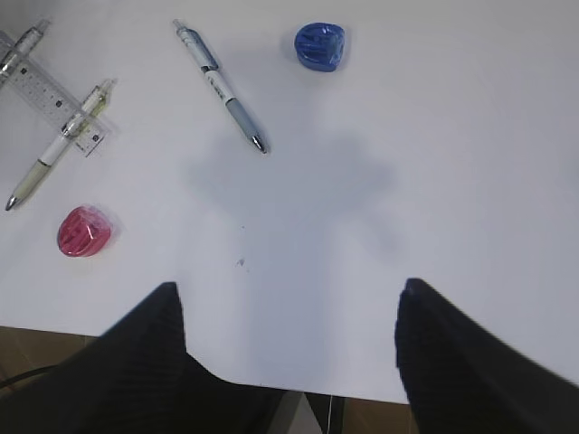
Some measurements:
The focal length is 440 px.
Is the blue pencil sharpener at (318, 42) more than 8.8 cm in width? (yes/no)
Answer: no
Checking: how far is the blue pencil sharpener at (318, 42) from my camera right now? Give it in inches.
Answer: Roughly 14.8 in from the viewpoint.
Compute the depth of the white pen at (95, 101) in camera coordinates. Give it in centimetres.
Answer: I'd estimate 40.4 cm.
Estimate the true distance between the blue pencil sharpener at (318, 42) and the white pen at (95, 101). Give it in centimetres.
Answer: Roughly 20.7 cm.
